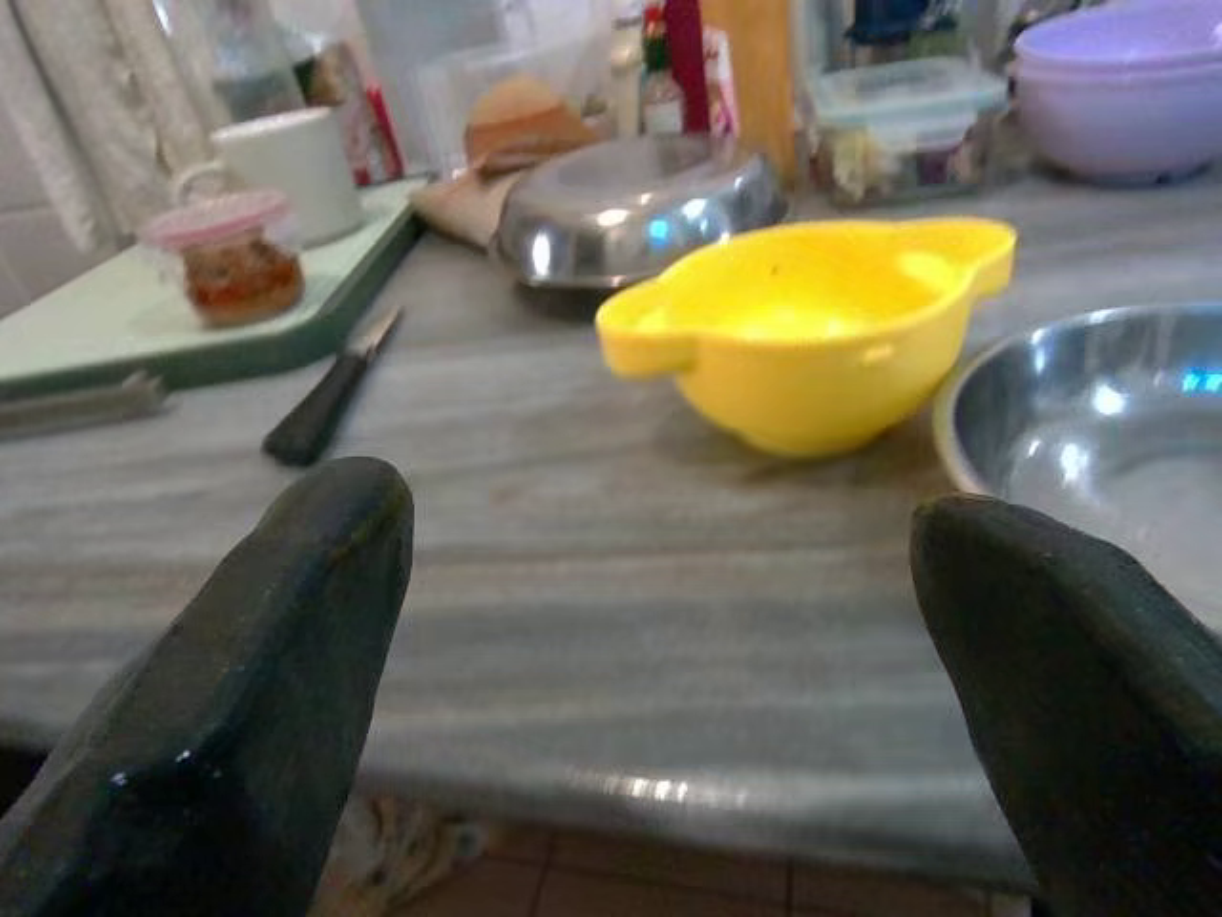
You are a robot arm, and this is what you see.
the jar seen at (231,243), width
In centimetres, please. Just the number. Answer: 6.5
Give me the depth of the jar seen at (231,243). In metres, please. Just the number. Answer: 0.412
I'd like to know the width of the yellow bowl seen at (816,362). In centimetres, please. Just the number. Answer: 11.1
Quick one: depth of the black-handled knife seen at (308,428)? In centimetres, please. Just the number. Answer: 33.0
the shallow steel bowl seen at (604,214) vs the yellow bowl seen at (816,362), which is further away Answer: shallow steel bowl
